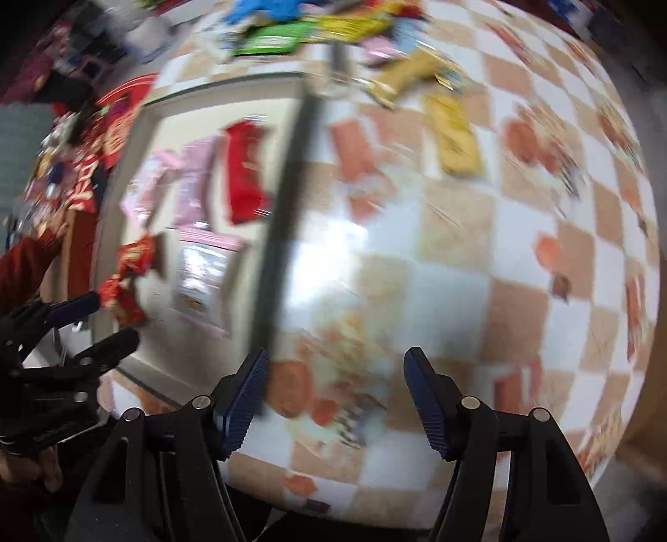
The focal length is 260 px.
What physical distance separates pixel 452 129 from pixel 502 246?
9.8 centimetres

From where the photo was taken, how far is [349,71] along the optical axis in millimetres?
179

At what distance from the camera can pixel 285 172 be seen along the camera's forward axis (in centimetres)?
17.3

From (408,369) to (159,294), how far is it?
0.725 feet

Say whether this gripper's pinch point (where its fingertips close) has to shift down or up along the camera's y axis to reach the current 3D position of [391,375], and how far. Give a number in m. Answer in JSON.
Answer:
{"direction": "down", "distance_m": 0.030}

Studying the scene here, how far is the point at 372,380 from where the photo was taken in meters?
0.18

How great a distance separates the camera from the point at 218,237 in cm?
17.8

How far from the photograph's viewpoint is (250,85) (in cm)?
16.9

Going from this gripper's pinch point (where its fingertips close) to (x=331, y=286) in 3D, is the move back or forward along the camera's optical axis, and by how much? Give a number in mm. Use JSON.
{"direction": "forward", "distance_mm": 55}

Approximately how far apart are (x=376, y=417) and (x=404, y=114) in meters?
0.24

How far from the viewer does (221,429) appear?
0.205 feet

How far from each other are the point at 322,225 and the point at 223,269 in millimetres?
79

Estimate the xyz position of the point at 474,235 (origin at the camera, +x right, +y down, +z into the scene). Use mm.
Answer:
(103, -37, 169)

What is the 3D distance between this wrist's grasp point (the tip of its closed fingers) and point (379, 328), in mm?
59

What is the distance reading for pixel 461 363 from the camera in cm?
17.0

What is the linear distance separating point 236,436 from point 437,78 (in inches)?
11.32

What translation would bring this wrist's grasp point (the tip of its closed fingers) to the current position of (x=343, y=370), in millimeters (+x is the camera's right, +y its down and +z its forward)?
(4, 26, 54)

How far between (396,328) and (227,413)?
13.5cm

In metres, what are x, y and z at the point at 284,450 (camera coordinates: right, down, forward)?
(-0.045, 0.145, 0.189)

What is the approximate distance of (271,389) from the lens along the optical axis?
0.629 feet

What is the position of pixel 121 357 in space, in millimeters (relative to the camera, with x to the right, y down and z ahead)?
(-130, 43, 110)

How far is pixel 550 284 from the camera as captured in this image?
6.25 inches
